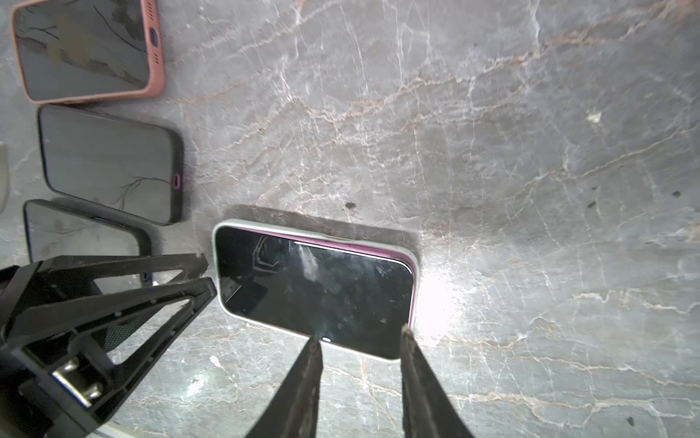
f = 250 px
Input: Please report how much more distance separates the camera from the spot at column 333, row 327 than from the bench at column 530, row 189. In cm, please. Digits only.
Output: 3.3
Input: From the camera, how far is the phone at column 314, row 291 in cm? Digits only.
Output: 17.0
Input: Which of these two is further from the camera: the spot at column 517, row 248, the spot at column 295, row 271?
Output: spot at column 295, row 271
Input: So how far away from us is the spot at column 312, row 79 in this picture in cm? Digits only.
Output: 16.2
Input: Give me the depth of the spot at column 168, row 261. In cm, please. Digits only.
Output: 17.8
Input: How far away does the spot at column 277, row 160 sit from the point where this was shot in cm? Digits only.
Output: 17.7
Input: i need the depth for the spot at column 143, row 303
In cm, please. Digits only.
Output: 14.0
